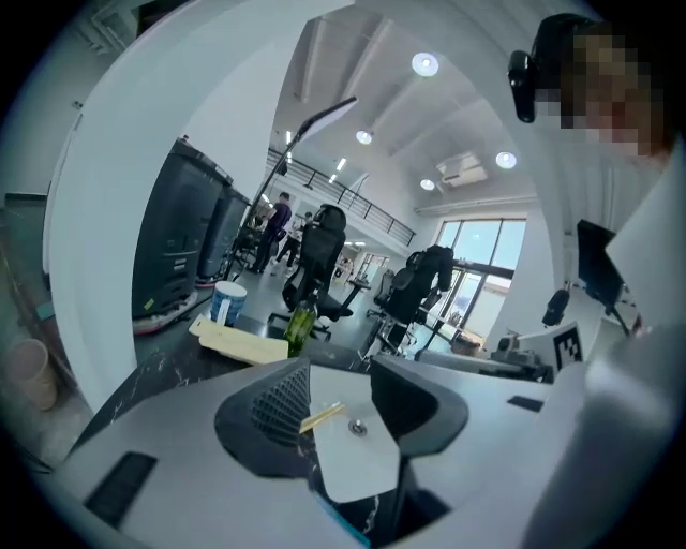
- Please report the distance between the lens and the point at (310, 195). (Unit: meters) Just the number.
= 5.402
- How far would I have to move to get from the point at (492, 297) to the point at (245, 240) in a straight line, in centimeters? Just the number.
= 608.8
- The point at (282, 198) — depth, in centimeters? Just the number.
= 258.9
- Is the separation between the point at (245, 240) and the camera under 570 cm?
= Yes
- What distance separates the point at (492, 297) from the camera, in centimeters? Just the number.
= 357.8
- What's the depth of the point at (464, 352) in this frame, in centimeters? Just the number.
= 330.8
